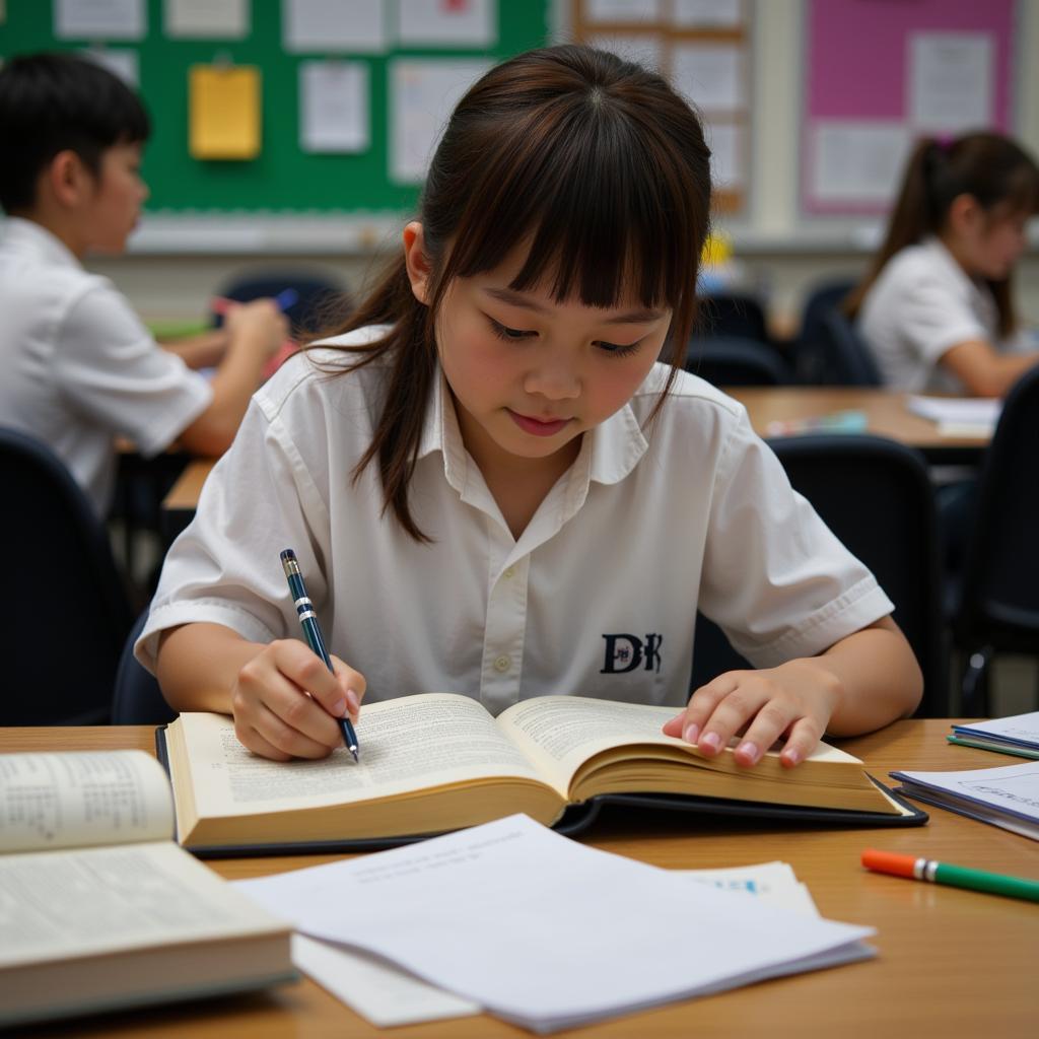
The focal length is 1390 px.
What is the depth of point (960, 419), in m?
2.586
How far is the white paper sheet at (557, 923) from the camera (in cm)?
70.8
